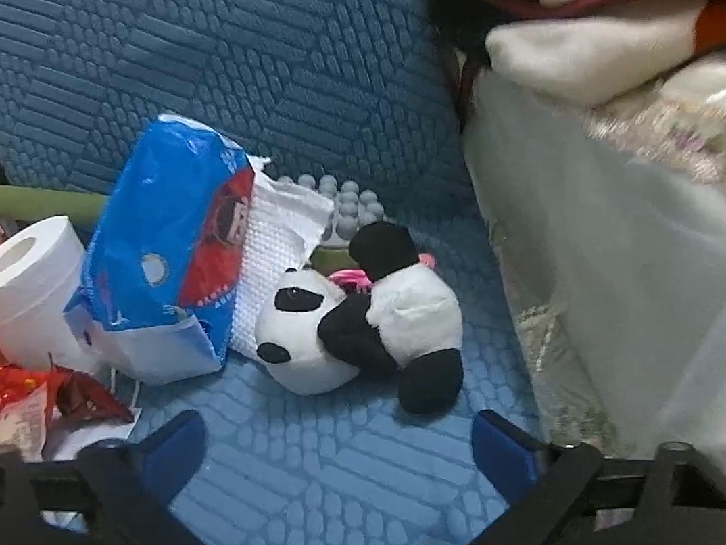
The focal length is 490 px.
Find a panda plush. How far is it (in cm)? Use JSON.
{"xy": [291, 351], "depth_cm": 23.7}
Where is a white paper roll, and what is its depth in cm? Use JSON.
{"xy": [17, 293], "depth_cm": 26.0}
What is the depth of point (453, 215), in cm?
37.5
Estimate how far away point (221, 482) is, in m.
0.23
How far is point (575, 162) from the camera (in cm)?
18.9
